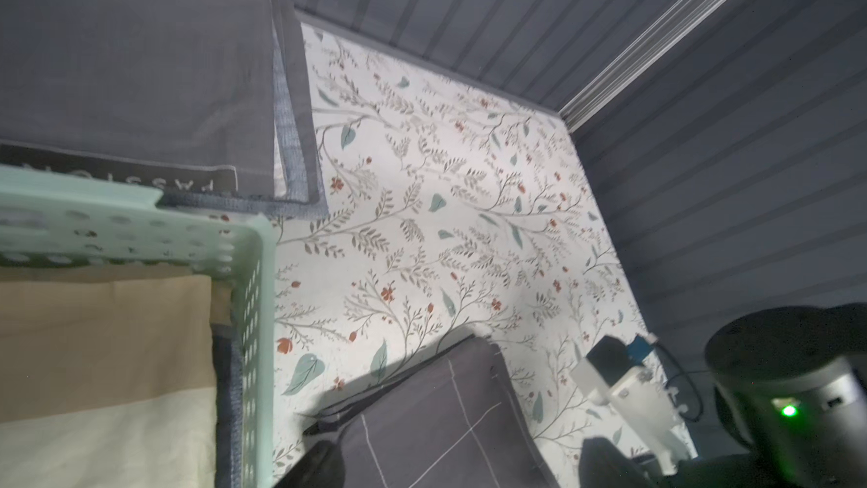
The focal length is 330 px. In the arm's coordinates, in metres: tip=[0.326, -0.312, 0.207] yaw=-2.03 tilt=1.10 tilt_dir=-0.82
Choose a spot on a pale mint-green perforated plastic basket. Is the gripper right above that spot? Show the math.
Pale mint-green perforated plastic basket: pixel (77, 204)
Going straight down, the gripper lands at: (307, 464)
Error right in the picture ≈ -0.140 m
Error up in the picture ≈ 0.097 m
Picture right, in the arm's axes = (cos(yaw), sin(yaw)) = (cos(-2.03), sin(-2.03)) = (-0.443, -0.896)
Picture up, in the arm's axes = (-sin(yaw), cos(yaw)) = (0.896, -0.443)
Move = error right × picture right + error up × picture up = -0.140 × (-0.443, -0.896) + 0.097 × (0.896, -0.443) = (0.149, 0.082) m
Target = tip + move = (0.326, -0.312) + (0.149, 0.082) = (0.475, -0.230) m
Distance to move = √(0.149² + 0.082²) = 0.170 m
Lined up (within 0.02 m)? 0.170 ≥ 0.02, so no
